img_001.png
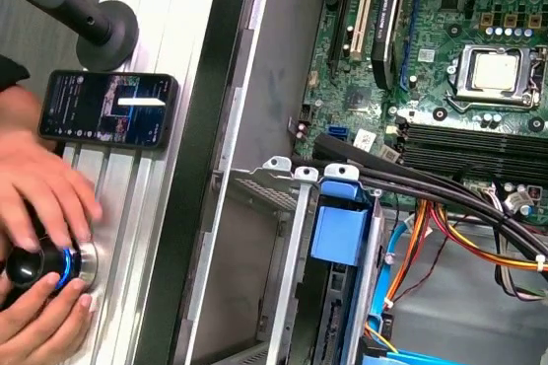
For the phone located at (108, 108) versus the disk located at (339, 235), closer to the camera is the disk.
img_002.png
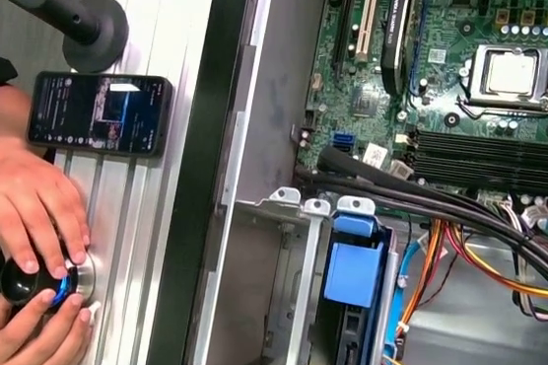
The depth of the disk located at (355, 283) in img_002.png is 17.6 cm.
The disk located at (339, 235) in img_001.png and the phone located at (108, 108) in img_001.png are 34.7 cm apart.
